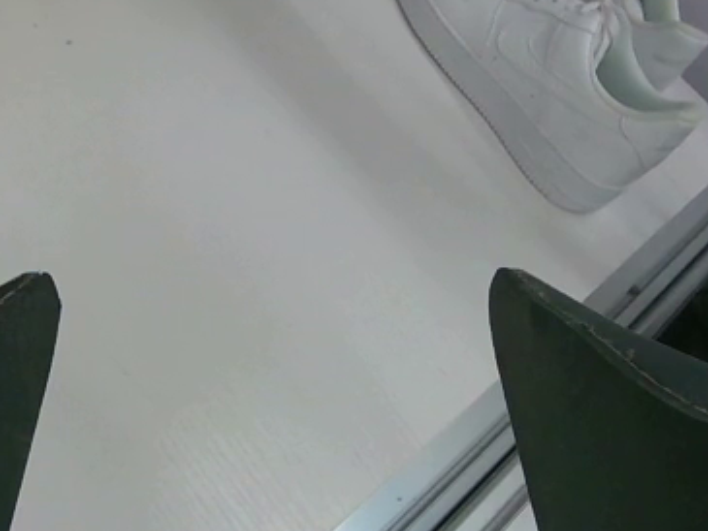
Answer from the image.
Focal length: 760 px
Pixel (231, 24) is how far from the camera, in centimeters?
Around 53.8 cm.
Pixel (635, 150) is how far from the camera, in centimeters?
Around 54.3 cm.
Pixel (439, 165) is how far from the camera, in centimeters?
Around 56.4 cm.
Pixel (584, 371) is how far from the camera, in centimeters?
Around 10.9 cm.
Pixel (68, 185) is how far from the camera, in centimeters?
Around 41.8 cm.
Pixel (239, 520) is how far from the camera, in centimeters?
Around 38.0 cm.
